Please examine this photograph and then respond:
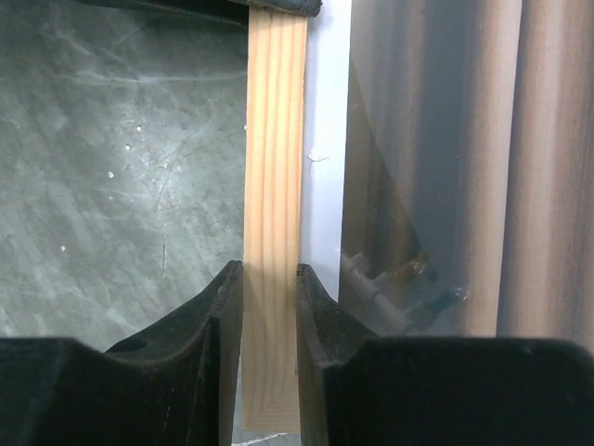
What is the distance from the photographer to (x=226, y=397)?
0.360 ft

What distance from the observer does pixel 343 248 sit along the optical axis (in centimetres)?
15.3

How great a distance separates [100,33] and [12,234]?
10.7cm

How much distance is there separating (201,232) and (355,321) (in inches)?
4.67

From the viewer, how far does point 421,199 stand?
0.156 metres

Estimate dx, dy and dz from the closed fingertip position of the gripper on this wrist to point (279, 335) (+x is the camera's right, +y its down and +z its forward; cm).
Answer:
(0.3, 2.4, 0.2)

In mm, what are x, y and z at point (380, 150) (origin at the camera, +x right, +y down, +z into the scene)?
(31, -27, 150)

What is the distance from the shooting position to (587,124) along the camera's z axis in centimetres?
15.5

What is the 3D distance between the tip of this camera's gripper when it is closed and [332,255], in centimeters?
2.4

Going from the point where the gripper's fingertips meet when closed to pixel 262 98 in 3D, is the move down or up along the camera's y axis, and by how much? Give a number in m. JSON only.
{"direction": "up", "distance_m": 0.060}

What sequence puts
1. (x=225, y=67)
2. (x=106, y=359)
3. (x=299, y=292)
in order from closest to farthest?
1. (x=106, y=359)
2. (x=299, y=292)
3. (x=225, y=67)

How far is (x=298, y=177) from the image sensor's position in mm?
139

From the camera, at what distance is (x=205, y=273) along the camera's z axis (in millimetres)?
194

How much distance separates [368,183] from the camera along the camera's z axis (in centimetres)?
15.1

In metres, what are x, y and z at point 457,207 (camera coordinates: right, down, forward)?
(0.062, -0.006, 0.159)

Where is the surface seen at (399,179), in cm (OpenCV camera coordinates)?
(3.9, -1.6, 15.3)

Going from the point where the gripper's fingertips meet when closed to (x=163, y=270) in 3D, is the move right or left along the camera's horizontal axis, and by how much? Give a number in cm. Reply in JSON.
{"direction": "left", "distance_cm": 5.5}

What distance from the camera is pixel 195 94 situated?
7.25 inches

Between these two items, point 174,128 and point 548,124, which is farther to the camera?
point 174,128

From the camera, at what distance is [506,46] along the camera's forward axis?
15.1 centimetres

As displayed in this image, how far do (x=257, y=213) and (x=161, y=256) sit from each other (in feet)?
0.256

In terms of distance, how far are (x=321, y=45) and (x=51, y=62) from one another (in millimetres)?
132

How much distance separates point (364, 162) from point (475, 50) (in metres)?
0.059

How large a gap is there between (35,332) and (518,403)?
23.0 centimetres

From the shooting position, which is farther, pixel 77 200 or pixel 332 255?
pixel 77 200

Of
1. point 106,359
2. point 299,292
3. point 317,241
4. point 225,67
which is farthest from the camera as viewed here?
point 225,67
